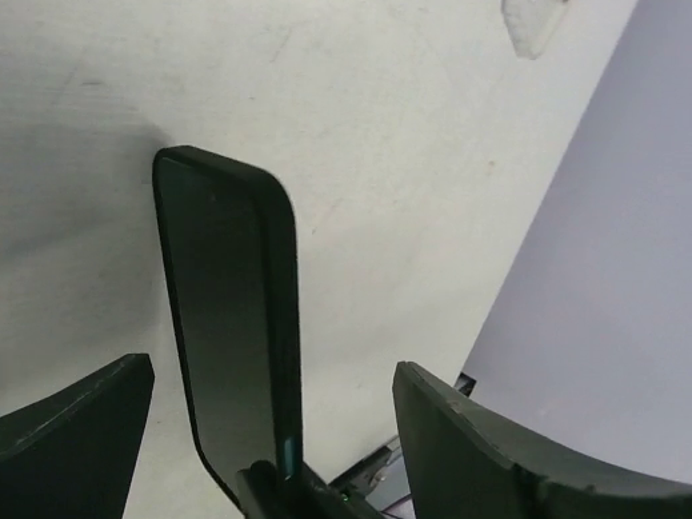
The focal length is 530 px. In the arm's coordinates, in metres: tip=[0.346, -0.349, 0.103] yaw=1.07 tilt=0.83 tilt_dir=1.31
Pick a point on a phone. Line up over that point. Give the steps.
Phone: pixel (224, 211)
Spot straight below the gripper: (109, 249)
Offset right in the image ≈ 0.013 m
Offset up in the image ≈ 0.033 m
Image right, in the arm's axes = (cos(yaw), sin(yaw)) = (cos(1.07), sin(1.07)) = (0.480, 0.877)
Image up, in the arm's axes = (-sin(yaw), cos(yaw)) = (-0.877, 0.480)
Move = offset right × image right + offset up × image up = 0.013 × (0.480, 0.877) + 0.033 × (-0.877, 0.480) = (-0.023, 0.027) m
New position = tip + move = (0.346, -0.349) + (-0.023, 0.027) = (0.323, -0.322) m
Length of the move = √((-0.023)² + 0.027²) = 0.035 m
Lined up before moving (within 0.02 m)? 0.035 ≥ 0.02, so no
